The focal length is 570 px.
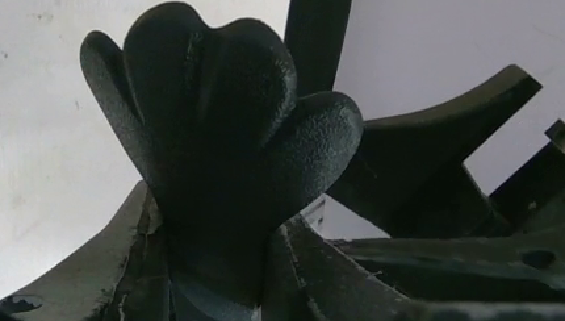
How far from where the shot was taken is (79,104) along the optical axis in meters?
0.415

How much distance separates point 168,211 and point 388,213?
0.179 m

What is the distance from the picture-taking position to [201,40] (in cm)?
10.0

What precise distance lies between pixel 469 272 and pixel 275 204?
8.9 centimetres

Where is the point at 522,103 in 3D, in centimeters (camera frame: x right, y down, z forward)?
(10.8, -2.6, 26.8)

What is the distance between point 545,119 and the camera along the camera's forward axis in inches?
26.49

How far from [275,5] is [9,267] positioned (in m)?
0.371

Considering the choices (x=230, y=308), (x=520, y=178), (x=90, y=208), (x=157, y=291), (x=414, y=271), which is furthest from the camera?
(x=90, y=208)

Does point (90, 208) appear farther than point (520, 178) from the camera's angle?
Yes

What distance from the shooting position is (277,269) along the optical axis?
0.098 meters

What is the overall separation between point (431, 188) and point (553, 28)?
0.451 meters

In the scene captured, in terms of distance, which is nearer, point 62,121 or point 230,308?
point 230,308

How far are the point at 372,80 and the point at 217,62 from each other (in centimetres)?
67.1

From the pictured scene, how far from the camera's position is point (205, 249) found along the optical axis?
0.122 meters

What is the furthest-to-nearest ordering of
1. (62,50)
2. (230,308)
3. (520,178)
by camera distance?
(62,50) > (520,178) > (230,308)

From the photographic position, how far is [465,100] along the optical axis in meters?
0.273

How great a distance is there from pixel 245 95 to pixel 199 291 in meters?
0.051

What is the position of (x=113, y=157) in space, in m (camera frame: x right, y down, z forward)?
(-0.139, -0.003, 0.460)

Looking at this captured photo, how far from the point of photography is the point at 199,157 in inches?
4.26

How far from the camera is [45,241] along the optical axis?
0.422m

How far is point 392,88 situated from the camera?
744mm

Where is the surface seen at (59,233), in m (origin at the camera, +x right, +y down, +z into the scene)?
(-0.173, 0.057, 0.432)

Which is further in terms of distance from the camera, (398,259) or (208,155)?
(398,259)
